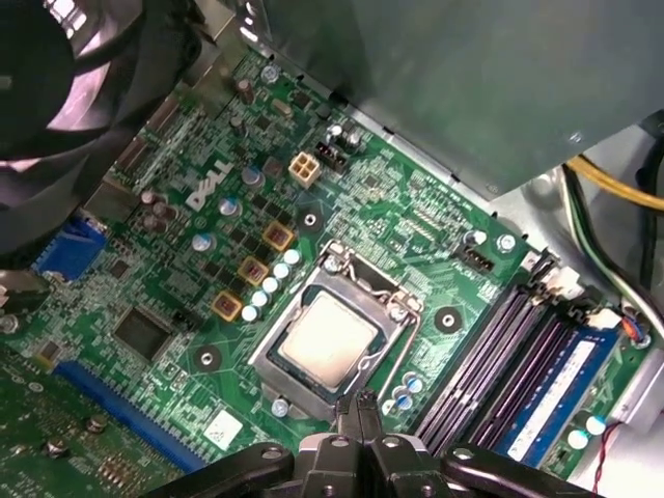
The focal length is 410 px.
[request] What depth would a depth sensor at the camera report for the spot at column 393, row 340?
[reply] ~17.6 cm.
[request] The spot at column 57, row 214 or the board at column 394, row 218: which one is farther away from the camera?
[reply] The board at column 394, row 218.
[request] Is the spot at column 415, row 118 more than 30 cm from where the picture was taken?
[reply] No.
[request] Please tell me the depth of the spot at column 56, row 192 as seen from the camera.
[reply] ~12.7 cm.
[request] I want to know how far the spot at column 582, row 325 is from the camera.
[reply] ~16.8 cm.
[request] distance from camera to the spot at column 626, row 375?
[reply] ~18.0 cm.
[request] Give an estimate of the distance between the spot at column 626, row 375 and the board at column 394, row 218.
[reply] ~12.4 cm.
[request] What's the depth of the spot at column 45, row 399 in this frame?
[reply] ~14.5 cm.
